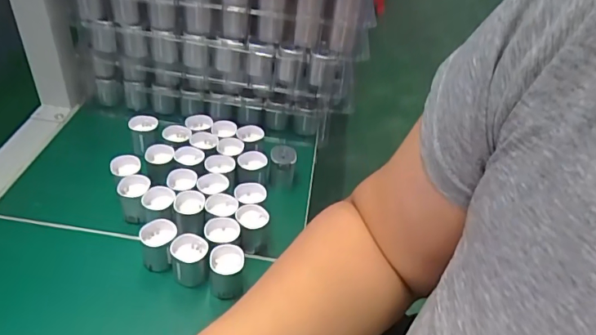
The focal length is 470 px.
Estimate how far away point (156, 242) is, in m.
0.394
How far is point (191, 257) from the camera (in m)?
0.383
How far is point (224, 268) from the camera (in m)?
0.383
